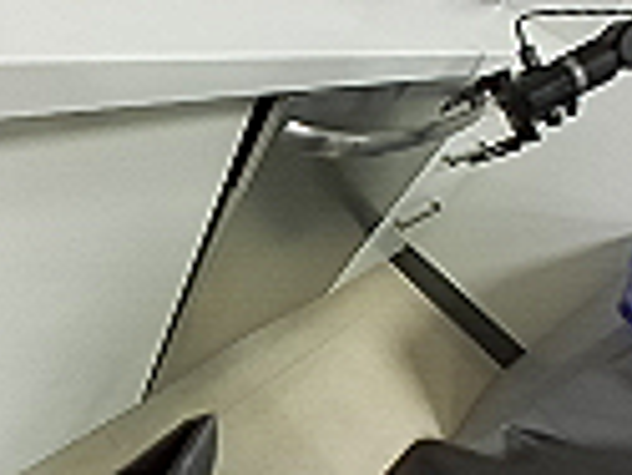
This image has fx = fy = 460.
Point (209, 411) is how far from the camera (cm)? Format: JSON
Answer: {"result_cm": 106.2}
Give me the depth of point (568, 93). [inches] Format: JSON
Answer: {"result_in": 25.9}
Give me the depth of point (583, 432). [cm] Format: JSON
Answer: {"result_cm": 97.4}
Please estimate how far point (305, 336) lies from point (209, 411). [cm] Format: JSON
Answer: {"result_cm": 38.3}
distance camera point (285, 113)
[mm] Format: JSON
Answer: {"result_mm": 474}
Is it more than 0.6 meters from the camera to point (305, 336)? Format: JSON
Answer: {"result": true}
